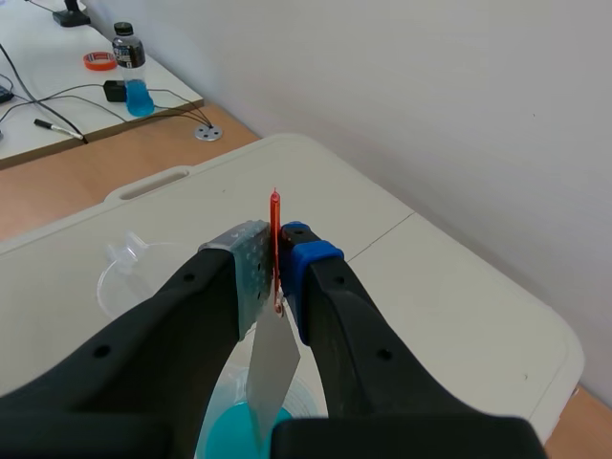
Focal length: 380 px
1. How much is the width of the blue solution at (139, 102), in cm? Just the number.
5.9
